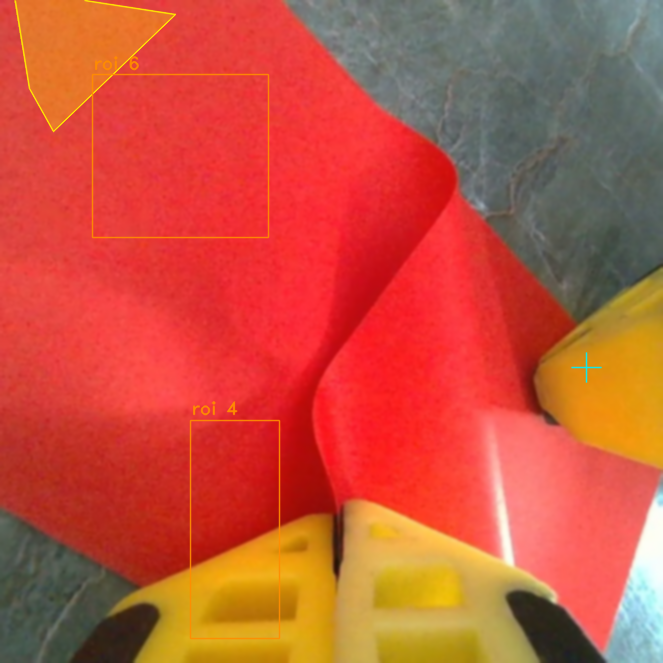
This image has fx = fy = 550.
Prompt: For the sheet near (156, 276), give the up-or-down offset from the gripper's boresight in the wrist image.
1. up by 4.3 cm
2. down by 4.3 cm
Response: 1

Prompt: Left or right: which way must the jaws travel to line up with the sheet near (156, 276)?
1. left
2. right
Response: 1

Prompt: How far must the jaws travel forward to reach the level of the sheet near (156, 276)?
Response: 1.1 cm

